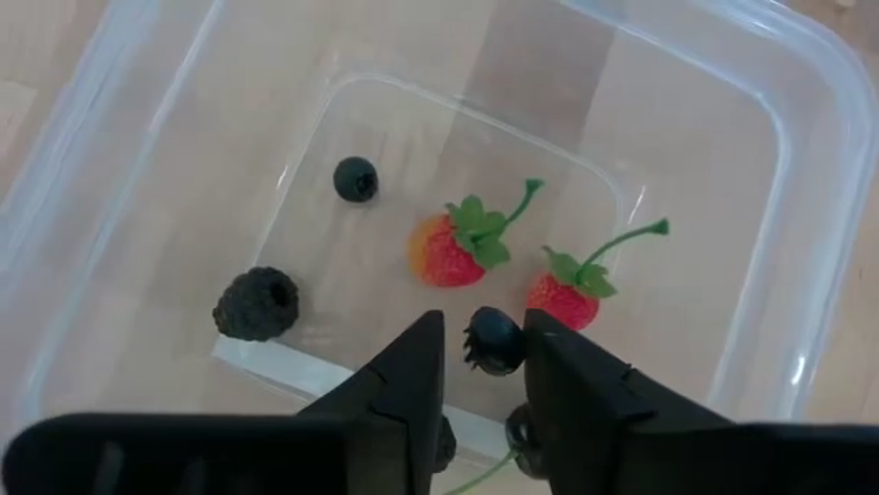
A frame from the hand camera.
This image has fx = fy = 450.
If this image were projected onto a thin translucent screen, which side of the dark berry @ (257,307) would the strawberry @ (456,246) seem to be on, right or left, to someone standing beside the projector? right
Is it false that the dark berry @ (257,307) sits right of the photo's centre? yes
